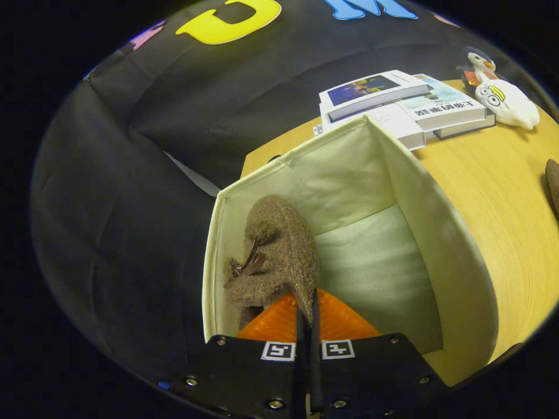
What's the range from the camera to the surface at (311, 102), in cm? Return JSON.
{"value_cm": 54.4}
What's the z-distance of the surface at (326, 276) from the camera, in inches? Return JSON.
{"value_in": 9.8}
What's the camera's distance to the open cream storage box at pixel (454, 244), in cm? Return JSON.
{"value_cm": 7.2}
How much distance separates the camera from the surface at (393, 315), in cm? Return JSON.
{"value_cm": 16.5}
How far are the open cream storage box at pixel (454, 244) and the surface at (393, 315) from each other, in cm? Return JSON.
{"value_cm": 16.0}
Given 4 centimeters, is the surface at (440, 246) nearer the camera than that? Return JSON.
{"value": false}
